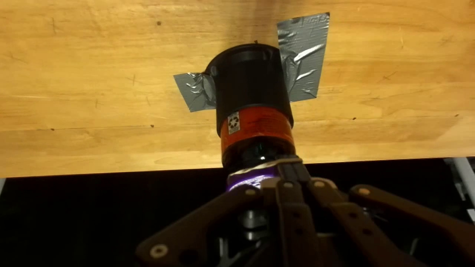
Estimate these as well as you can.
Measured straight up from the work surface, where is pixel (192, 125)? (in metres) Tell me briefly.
It's 0.000 meters up.
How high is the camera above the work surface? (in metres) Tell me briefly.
The camera is at 0.221 meters.
